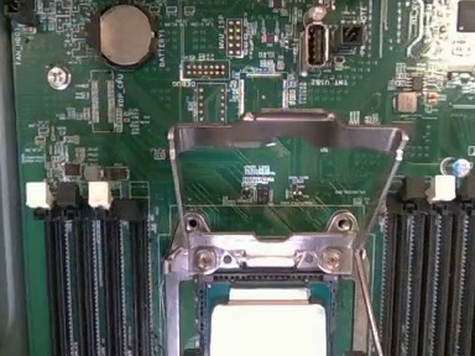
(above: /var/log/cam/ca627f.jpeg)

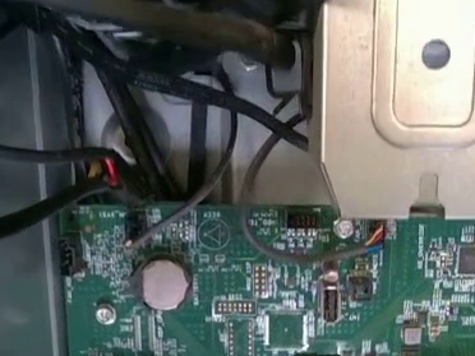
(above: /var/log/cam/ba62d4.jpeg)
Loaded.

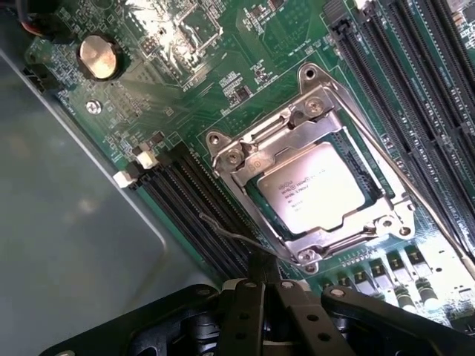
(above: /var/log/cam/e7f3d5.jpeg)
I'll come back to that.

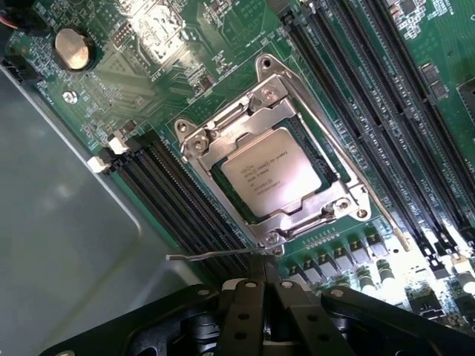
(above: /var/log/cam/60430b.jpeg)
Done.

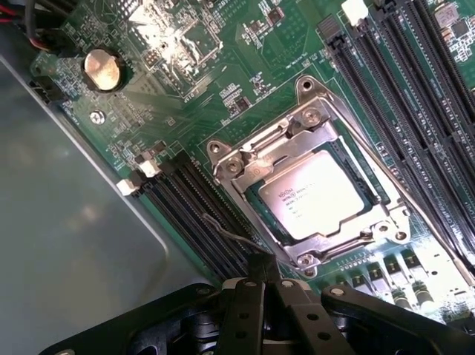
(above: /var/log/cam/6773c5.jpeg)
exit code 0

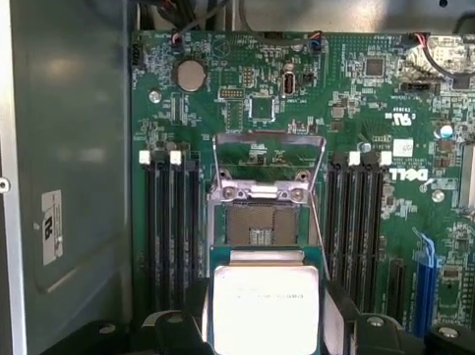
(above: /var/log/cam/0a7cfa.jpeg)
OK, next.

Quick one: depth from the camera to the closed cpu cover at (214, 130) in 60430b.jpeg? roughly 15.2 cm
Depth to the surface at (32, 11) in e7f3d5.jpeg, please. roughly 13.6 cm
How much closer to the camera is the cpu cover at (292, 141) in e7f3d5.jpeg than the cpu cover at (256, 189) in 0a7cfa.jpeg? 12.2 cm
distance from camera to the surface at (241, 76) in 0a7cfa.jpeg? roughly 25.9 cm
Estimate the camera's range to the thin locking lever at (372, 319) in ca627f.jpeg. roughly 17.6 cm
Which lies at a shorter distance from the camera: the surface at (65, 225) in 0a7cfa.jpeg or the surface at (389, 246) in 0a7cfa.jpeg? the surface at (65, 225) in 0a7cfa.jpeg
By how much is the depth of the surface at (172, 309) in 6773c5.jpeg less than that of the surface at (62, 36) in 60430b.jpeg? 5.8 cm
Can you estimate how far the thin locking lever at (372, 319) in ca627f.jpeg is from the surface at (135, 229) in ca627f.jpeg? roughly 9.3 cm
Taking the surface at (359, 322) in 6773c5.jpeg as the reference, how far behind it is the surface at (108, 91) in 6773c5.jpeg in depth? roughly 5.9 cm
